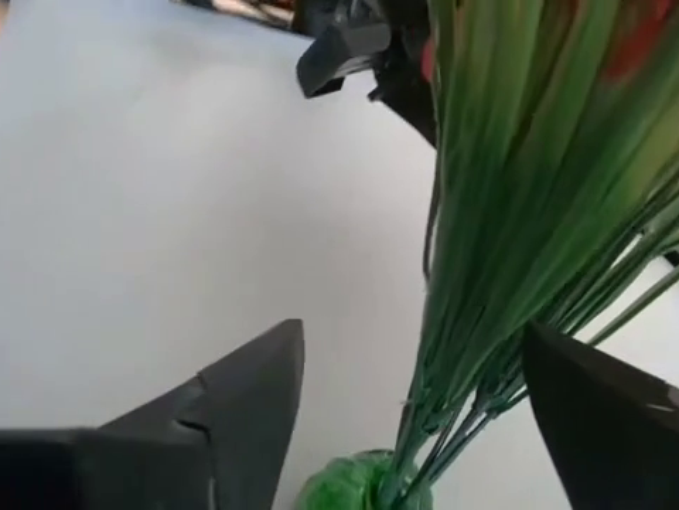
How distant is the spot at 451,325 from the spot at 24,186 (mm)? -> Roughly 333 millimeters in a straight line.
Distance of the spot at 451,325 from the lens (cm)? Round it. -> Somewhere near 11 centimeters.
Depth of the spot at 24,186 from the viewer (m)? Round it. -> Approximately 0.33 meters.
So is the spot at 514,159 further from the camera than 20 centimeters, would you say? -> no
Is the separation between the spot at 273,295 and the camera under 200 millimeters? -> no
